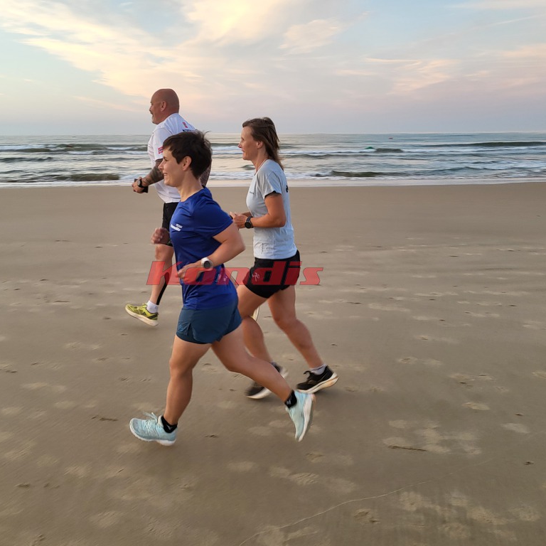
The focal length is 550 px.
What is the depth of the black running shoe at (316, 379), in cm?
325.7
